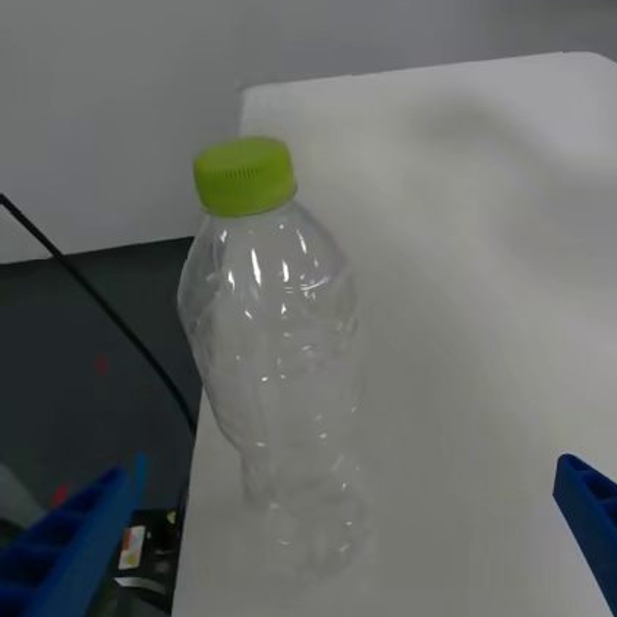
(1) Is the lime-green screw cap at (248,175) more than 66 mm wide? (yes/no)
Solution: no
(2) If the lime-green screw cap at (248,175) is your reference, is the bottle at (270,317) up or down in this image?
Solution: down
